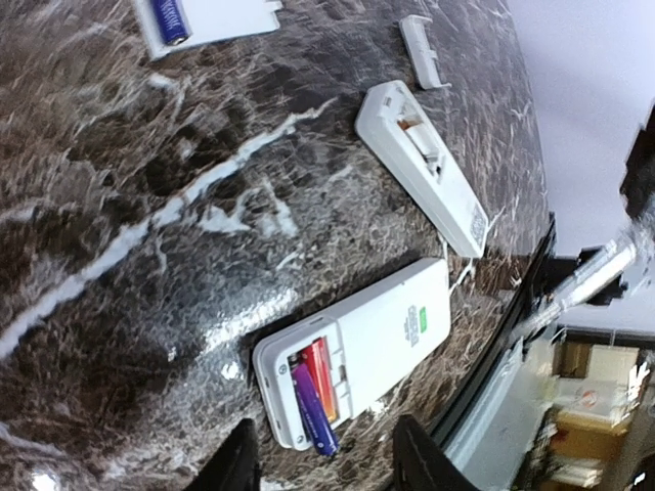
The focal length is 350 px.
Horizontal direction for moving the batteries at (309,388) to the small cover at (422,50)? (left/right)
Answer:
right
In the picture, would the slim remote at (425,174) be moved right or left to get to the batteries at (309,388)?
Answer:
left
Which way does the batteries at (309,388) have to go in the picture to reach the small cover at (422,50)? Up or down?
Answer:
up
